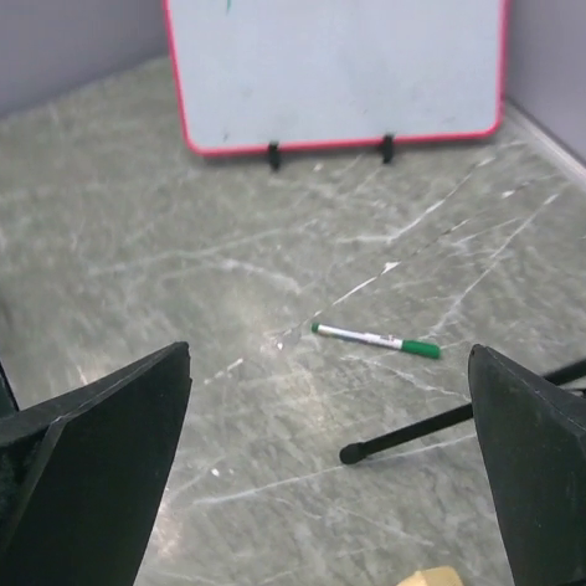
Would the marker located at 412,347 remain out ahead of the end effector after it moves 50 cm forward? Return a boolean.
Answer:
false
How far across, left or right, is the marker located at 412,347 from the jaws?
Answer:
7.6 cm to the right
